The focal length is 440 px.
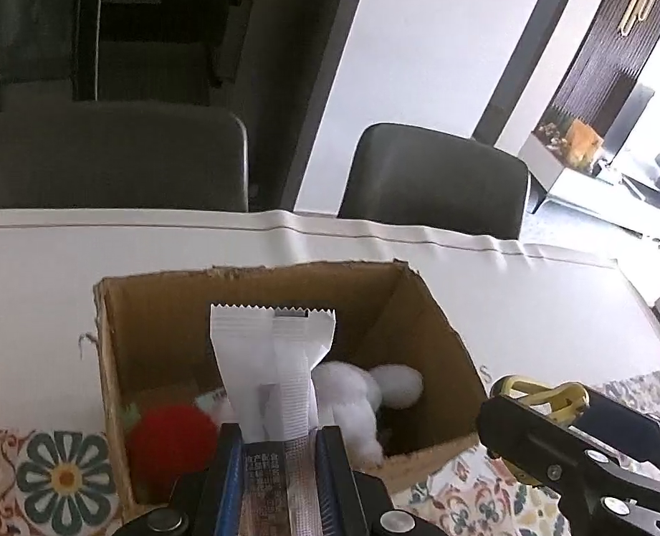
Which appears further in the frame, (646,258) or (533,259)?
(646,258)

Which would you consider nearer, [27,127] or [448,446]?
[448,446]

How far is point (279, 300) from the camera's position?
32.1 centimetres

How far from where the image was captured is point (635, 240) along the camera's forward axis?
302.6 cm

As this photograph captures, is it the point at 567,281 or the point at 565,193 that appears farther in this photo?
the point at 565,193

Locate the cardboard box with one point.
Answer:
[284, 298]

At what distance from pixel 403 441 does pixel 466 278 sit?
0.333 meters

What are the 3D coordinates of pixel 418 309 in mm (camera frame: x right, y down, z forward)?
(70, 31, 342)

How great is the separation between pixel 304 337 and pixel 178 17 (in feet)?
10.383

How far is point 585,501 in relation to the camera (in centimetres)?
8.8

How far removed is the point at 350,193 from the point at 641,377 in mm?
599

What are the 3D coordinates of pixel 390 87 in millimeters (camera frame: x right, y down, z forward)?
(210, -606, 1380)

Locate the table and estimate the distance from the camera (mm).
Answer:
(13, 264), 406 mm

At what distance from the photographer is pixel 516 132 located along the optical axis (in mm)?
2791

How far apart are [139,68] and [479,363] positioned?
8.856 ft

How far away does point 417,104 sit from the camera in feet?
4.771

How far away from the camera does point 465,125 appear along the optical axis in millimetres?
1568

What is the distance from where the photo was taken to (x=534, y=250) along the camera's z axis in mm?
759

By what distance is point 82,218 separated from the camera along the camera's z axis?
0.483 meters
